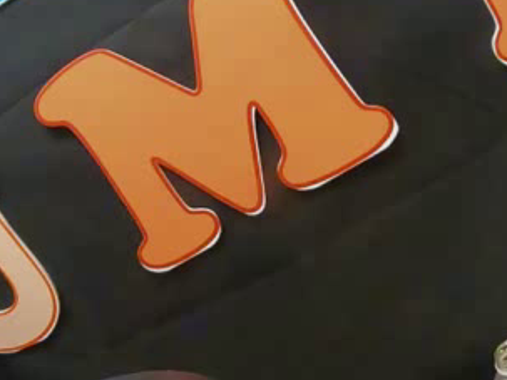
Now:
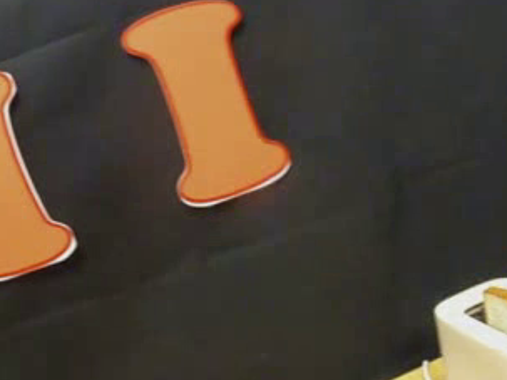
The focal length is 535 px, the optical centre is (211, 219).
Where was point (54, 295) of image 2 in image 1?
[371, 196]
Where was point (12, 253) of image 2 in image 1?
[325, 151]
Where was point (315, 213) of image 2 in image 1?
out of view
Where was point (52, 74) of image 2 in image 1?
out of view
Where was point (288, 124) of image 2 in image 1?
out of view
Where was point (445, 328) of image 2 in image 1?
out of view
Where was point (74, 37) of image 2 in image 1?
out of view
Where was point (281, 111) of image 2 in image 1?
out of view
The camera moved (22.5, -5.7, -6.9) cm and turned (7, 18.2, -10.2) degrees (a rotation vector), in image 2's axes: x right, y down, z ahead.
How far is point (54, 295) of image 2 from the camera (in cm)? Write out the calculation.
Match in image 1: (371, 196)
Lens distortion: too large to triangulate
Depth ≈ 73.3 cm
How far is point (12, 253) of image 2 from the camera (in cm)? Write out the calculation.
Match in image 1: (325, 151)
Lens distortion: too large to triangulate
Depth ≈ 71.6 cm
